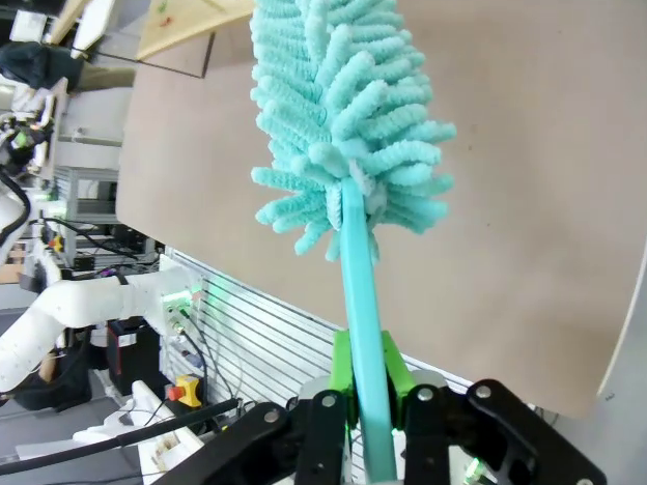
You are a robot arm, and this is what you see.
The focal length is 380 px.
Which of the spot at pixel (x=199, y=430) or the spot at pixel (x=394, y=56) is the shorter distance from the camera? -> spot at pixel (x=394, y=56)
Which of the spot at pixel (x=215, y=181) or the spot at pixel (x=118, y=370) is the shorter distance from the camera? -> spot at pixel (x=215, y=181)
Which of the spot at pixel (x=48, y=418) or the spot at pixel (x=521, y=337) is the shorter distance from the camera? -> spot at pixel (x=521, y=337)
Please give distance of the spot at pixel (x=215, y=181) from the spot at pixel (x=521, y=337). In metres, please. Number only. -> 0.574
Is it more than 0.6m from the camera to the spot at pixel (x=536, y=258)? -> No
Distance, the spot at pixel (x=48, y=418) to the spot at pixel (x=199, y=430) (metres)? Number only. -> 3.551
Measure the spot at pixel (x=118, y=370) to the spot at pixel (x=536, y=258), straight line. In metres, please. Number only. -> 2.344
